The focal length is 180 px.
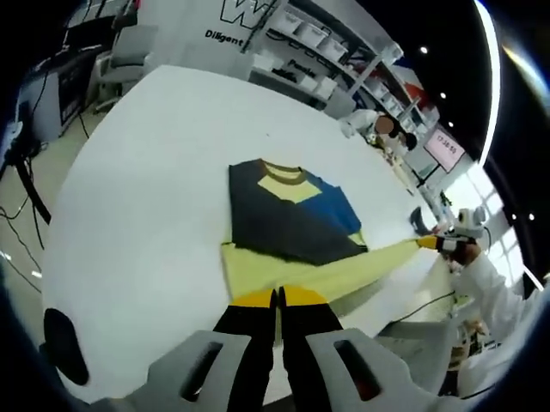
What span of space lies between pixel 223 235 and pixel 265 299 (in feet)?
0.49

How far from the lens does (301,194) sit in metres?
0.34

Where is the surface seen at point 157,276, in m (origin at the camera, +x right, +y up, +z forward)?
(-0.131, -0.077, 0.154)

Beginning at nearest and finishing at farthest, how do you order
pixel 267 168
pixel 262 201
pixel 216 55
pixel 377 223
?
pixel 262 201
pixel 267 168
pixel 377 223
pixel 216 55

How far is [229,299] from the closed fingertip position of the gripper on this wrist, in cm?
10.1

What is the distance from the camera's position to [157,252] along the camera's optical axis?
0.549 ft

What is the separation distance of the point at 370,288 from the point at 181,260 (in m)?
0.35

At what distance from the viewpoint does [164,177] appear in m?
0.22

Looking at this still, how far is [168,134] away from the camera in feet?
0.84

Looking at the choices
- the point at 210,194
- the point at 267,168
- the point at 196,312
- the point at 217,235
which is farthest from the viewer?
the point at 267,168

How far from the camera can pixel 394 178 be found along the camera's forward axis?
1.03 metres

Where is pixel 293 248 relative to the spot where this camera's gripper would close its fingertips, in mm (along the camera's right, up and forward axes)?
(23, -12, 136)

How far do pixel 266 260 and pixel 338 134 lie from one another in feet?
2.34

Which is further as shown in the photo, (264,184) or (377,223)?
(377,223)

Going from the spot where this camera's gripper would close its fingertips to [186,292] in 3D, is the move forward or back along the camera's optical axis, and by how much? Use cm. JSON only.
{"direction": "forward", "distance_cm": 4.0}

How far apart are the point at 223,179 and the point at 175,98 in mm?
253

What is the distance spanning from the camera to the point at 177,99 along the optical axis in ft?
1.02

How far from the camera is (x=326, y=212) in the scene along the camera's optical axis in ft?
1.16

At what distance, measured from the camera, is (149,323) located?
12.1cm

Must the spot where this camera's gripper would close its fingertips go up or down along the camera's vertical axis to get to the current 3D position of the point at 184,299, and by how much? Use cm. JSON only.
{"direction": "down", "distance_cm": 5.1}

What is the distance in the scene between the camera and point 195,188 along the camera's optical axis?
0.24 meters

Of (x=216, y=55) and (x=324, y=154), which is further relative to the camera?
(x=216, y=55)

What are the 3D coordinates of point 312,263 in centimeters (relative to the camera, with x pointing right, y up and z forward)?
(5.1, -9.0, 26.9)

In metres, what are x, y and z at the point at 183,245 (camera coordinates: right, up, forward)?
(-0.112, -0.047, 0.189)

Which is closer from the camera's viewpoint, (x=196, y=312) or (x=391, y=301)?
(x=196, y=312)

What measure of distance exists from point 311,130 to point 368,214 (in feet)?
1.11

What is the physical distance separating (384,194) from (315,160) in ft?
1.36
